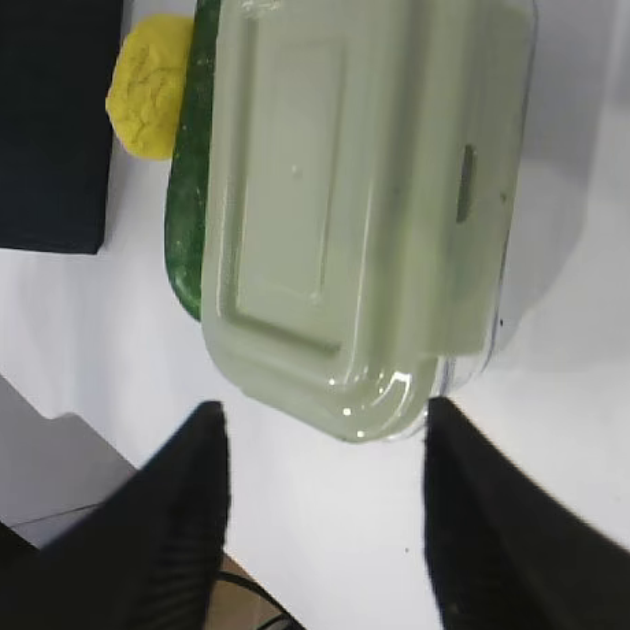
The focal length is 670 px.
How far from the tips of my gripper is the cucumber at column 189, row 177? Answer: That's about 7.4 in.
